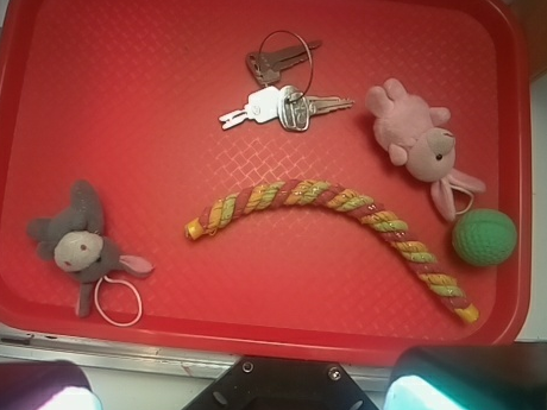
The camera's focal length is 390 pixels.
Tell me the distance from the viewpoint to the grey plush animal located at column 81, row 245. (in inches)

10.4 inches.

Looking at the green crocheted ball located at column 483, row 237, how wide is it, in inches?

Probably around 1.6 inches.

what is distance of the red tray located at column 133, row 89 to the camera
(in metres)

Roughly 0.301 metres from the viewpoint.

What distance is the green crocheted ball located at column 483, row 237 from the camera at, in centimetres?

About 25.6 centimetres.

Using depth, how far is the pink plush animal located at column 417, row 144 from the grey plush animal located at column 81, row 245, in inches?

It's about 9.6 inches.

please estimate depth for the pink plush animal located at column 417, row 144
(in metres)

About 0.271 metres from the camera.

